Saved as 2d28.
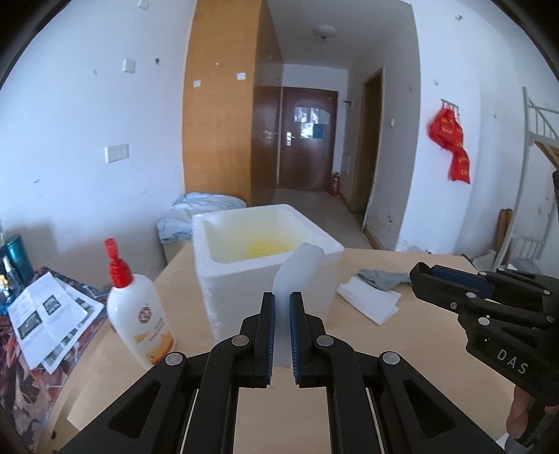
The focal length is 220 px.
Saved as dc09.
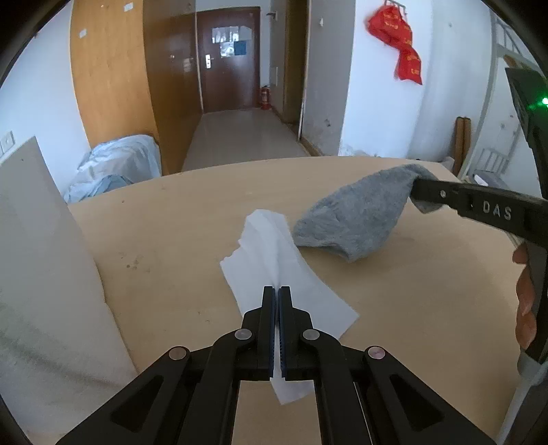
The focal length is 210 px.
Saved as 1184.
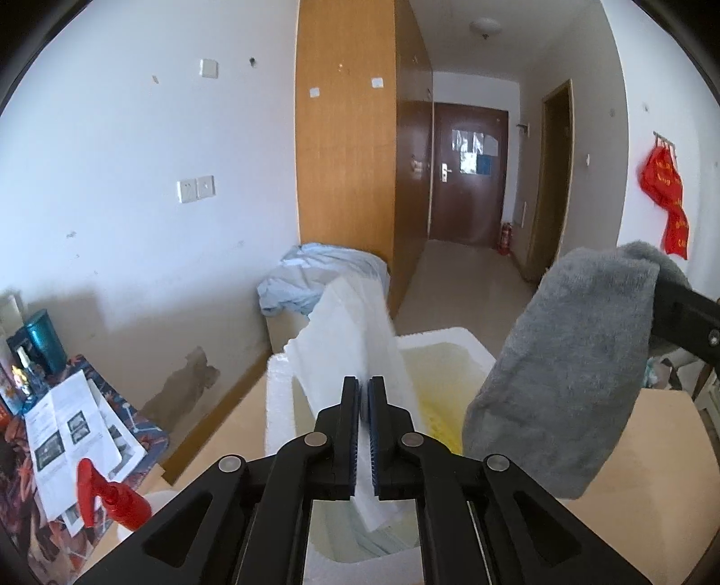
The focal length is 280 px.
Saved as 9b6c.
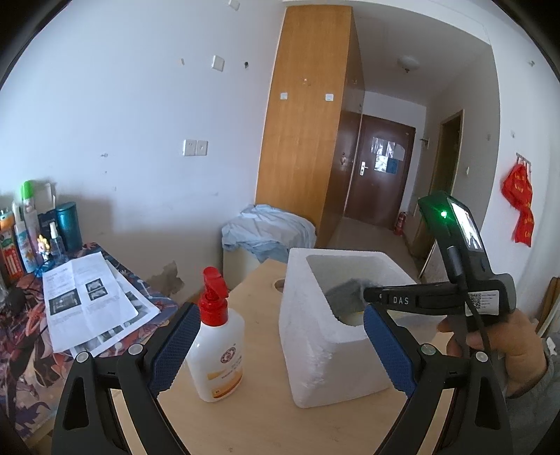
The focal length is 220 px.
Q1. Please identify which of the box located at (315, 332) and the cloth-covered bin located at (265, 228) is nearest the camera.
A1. the box

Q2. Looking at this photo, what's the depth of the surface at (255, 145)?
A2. approx. 1.523 m

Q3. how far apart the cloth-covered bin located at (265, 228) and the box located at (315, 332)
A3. approx. 1.299 m

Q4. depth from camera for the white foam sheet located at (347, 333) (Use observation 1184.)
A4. approx. 0.141 m

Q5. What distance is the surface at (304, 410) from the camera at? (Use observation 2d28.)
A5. approx. 0.208 m

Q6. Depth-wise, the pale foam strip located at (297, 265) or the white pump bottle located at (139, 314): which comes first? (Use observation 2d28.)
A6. the pale foam strip

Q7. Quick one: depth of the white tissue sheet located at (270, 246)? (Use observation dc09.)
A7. approx. 0.142 m

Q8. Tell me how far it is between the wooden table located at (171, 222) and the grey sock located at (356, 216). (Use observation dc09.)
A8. approx. 0.194 m

